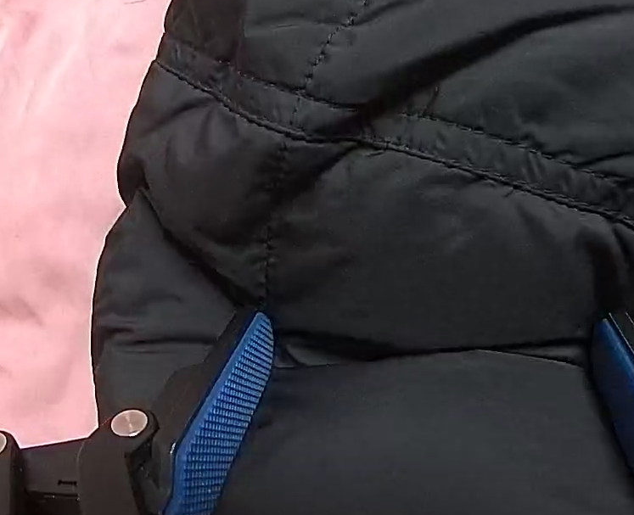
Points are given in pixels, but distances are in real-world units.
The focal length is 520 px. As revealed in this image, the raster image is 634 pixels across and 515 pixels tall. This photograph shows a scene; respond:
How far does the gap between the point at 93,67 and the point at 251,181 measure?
10.8 cm

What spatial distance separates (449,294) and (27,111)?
149 mm

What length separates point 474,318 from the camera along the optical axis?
3.61 inches

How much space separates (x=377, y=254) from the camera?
0.293ft

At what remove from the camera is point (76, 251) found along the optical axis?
141mm

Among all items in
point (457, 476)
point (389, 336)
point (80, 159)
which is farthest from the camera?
point (80, 159)

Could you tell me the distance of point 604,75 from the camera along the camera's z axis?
74 millimetres

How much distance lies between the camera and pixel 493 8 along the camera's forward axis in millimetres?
75

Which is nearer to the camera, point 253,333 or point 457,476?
point 457,476

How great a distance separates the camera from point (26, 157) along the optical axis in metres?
0.149

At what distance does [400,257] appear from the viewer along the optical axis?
8.8cm

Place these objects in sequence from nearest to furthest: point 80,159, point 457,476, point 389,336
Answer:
point 457,476 < point 389,336 < point 80,159

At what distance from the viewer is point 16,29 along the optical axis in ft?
0.539

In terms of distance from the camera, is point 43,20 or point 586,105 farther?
point 43,20

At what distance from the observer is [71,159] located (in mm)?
150

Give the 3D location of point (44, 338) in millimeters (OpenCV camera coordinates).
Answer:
(-79, 25, 135)

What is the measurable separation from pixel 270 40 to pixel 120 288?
2.42 inches

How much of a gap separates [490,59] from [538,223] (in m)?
0.029

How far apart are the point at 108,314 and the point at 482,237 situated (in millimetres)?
81

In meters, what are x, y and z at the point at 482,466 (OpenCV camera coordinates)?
(0.024, 0.033, 0.074)

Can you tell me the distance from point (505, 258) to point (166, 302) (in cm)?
6.8

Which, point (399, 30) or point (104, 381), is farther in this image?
point (104, 381)

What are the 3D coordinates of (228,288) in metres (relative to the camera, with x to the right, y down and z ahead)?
(-0.018, 0.007, 0.105)
